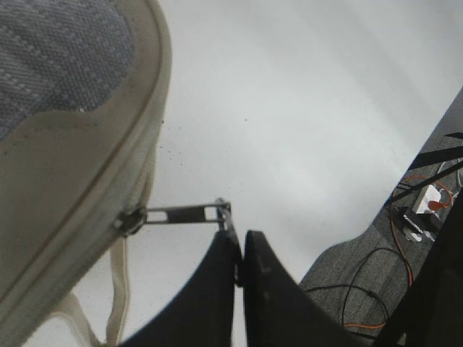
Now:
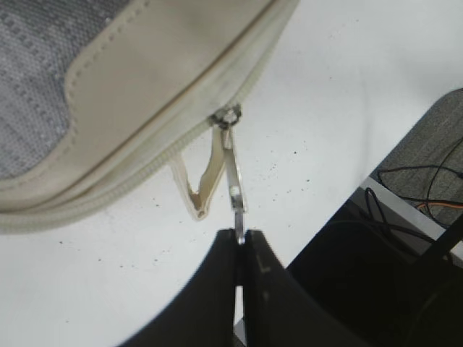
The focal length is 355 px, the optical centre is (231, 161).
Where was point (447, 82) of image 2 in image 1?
[327, 235]
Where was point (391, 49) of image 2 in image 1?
[276, 207]
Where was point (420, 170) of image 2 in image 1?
[333, 290]
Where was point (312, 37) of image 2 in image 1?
[203, 197]
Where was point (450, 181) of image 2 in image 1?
[361, 300]
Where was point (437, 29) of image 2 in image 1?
[313, 189]
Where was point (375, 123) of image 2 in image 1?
hidden
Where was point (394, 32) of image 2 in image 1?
[277, 193]
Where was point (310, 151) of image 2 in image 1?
hidden
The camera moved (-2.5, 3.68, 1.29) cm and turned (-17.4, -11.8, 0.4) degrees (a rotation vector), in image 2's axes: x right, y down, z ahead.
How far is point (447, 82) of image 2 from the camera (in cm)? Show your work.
In image 1: (327, 235)
Lens distortion: small
Without the rotation = (327, 235) rotated by (17.4, 11.8, -0.4) degrees = (410, 126)
Parallax in y = 126 − 82 = 44 px
Pixels from centre = 126 − 161 = -35 px
Depth = (focal length × move down − pixels from centre × move ahead) ÷ parallax = (355 × 3.68 − (-35) × 1.29) ÷ 44 = (1306.4 − (-45.15)) ÷ 44 = 1351.55 ÷ 44 = 30.7 cm
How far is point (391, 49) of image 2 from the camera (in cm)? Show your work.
In image 1: (276, 207)
Lens distortion: small
Without the rotation = (276, 207) rotated by (17.4, 11.8, -0.4) degrees = (355, 97)
Parallax in y = 97 − 49 = 48 px
Pixels from centre = 97 − 161 = -64 px
Depth = (focal length × move down − pixels from centre × move ahead) ÷ parallax = (355 × 3.68 − (-64) × 1.29) ÷ 48 = (1306.4 − (-82.56)) ÷ 48 = 1388.96 ÷ 48 = 28.9 cm
